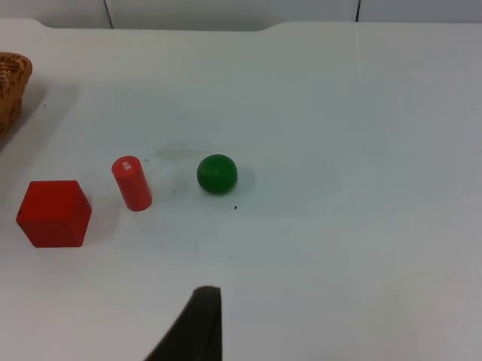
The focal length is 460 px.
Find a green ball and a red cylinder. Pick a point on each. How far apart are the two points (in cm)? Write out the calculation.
Green ball: at (216, 169), depth ≈ 49.1 cm
Red cylinder: at (128, 171), depth ≈ 46.2 cm
Offset across the image ≈ 8.7 cm
Depth offset = 49.1 - 46.2 = 2.9 cm
Distance = √(offset across the image² + depth offset²) = √(8.7² + 2.9²) = 9.2 cm
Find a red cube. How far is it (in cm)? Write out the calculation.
Position in the image: (54, 212)
Opposite edges: (17, 213), (90, 213)
Apparent span = 90 - 17 = 73 px
True span ≈ 7.3 cm
Distance = focal length · true span / apparent span = 460 · 7.3 / 73 = 46.0 cm
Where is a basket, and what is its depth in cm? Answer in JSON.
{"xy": [16, 67], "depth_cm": 57.7}
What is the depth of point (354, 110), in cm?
59.7
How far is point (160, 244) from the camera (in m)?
0.473
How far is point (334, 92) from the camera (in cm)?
62.1
